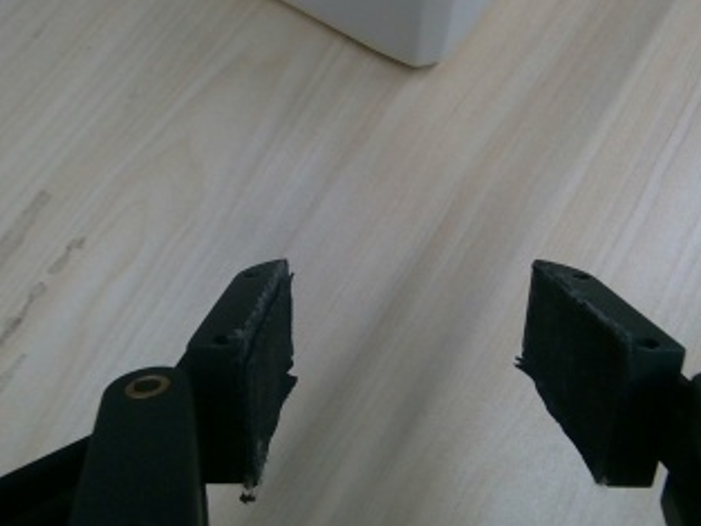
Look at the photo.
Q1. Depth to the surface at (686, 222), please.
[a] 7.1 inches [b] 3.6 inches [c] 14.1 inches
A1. [a]

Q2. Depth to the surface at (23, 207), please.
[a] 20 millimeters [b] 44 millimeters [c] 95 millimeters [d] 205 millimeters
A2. [d]

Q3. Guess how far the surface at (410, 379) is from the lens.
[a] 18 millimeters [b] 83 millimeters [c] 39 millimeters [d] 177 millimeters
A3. [d]

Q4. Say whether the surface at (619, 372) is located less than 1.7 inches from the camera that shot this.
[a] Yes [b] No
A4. [b]

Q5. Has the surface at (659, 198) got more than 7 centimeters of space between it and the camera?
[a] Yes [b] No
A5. [a]

